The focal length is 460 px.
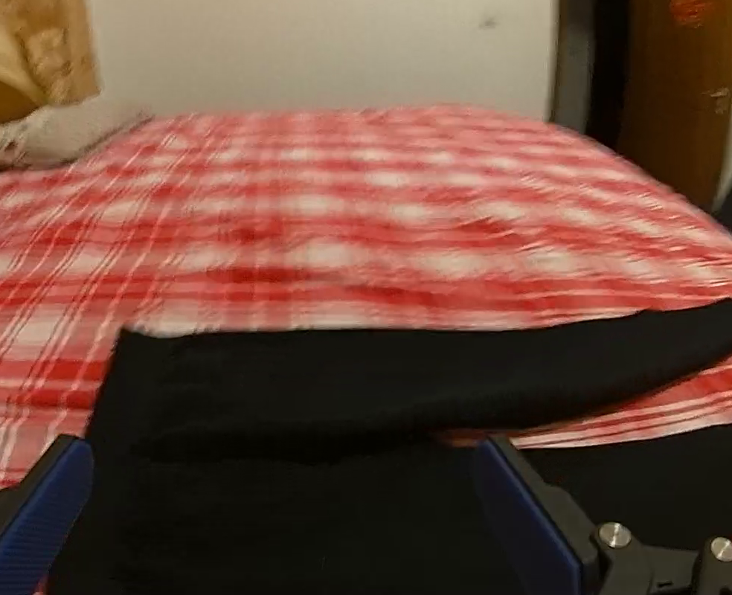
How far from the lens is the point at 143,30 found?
1.84m

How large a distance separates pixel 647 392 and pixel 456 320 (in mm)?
224

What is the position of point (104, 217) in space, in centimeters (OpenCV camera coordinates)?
(-41.8, -13.5, 64.5)

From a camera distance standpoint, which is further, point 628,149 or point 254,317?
point 628,149

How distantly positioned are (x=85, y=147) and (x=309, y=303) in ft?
3.08

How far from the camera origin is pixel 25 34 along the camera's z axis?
98.3 centimetres

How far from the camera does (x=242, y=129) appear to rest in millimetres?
1220

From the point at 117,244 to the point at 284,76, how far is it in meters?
1.90

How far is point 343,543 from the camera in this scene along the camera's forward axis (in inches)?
10.22

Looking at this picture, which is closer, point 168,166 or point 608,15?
point 168,166

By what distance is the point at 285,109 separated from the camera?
2233 mm

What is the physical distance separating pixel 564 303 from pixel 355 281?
0.26 m

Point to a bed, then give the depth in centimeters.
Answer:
[294,218], 67.1 centimeters

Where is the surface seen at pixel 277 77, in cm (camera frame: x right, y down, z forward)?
(-41.9, -114.4, 214.2)

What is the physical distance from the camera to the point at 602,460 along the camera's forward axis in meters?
0.32

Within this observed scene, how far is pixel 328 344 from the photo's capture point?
41.4 cm

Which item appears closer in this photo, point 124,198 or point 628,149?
point 124,198

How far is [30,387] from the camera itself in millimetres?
329
